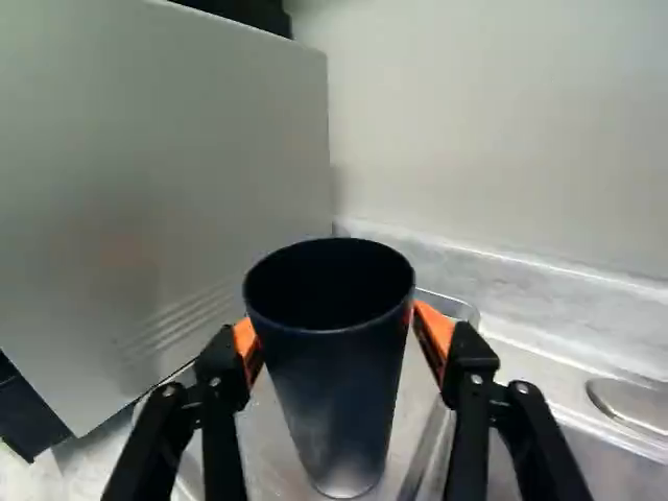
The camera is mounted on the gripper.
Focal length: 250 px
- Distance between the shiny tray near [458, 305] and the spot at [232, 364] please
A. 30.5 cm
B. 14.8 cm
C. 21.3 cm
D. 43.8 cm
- A. 30.5 cm
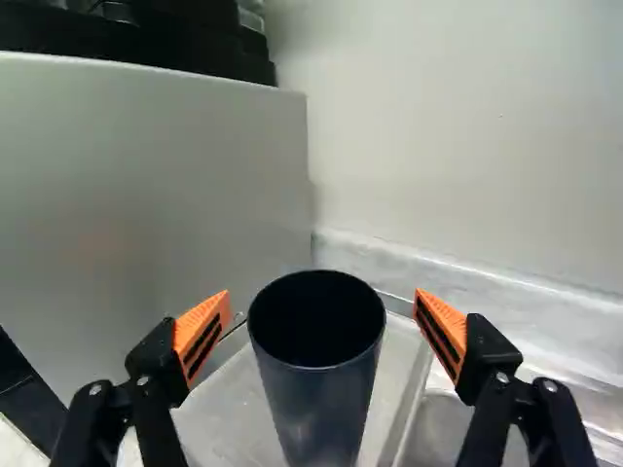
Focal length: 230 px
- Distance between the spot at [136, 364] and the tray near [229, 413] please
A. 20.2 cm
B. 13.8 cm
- A. 20.2 cm
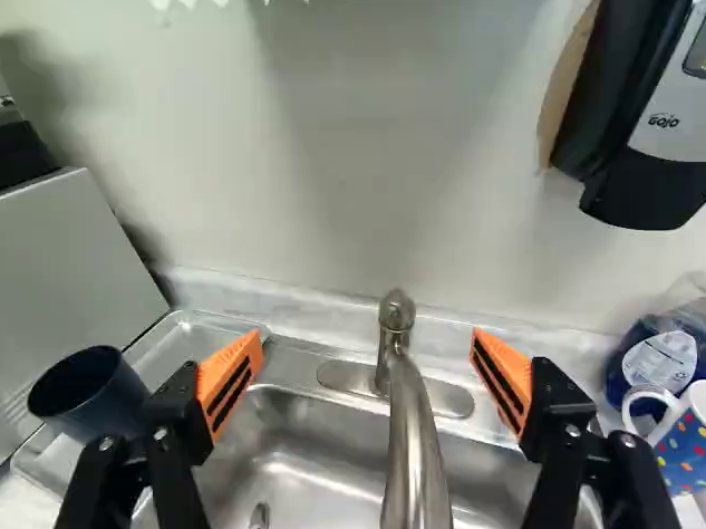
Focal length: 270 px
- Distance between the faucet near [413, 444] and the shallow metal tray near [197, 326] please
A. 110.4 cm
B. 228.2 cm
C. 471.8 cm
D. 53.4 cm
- D. 53.4 cm
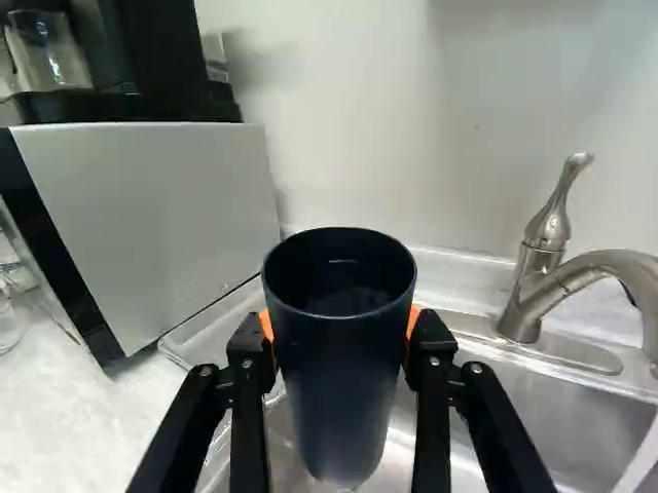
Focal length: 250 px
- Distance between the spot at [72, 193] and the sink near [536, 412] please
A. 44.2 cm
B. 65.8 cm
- B. 65.8 cm
